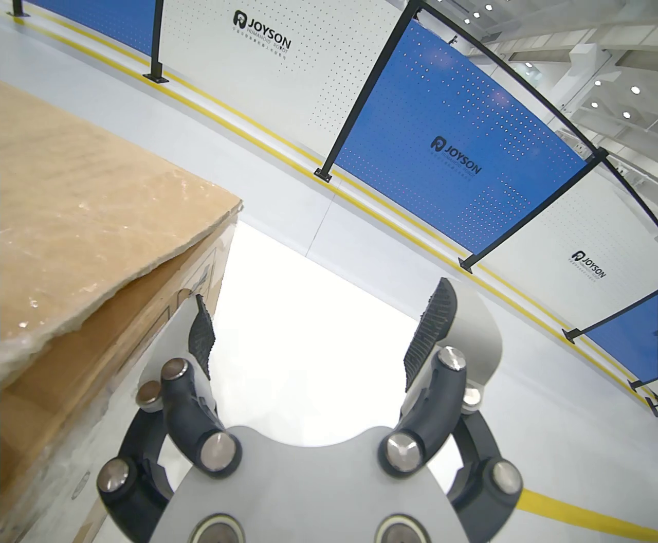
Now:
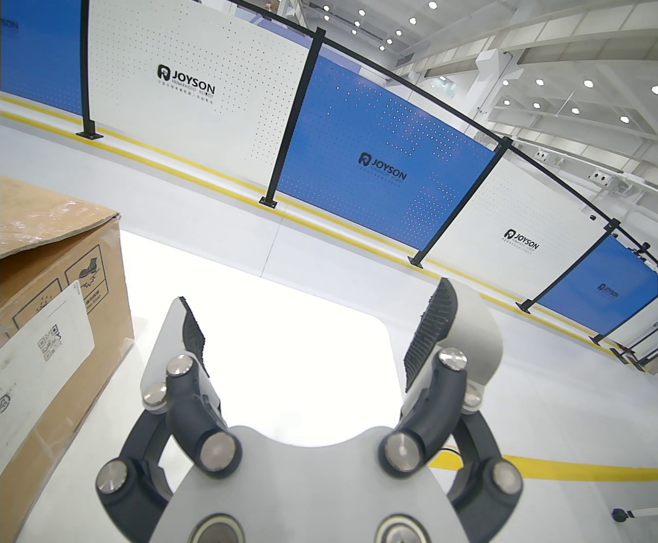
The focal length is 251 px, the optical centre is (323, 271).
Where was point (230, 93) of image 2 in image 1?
[305, 50]
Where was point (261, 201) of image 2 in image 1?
[316, 173]
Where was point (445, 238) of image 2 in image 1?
[503, 247]
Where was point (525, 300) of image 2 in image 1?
[572, 329]
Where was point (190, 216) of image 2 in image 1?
[246, 178]
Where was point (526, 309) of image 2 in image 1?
[571, 339]
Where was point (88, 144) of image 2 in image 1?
[154, 87]
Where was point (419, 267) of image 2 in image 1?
[468, 272]
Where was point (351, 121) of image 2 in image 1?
[431, 99]
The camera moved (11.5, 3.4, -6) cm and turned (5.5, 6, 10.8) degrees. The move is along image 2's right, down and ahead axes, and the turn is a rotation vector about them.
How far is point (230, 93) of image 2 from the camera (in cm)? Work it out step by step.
Match in image 1: (305, 50)
Lens distortion: too large to triangulate
Depth ≈ 162.8 cm
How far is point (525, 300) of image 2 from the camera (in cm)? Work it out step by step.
Match in image 1: (572, 329)
Lens distortion: too large to triangulate
Depth ≈ 251.1 cm
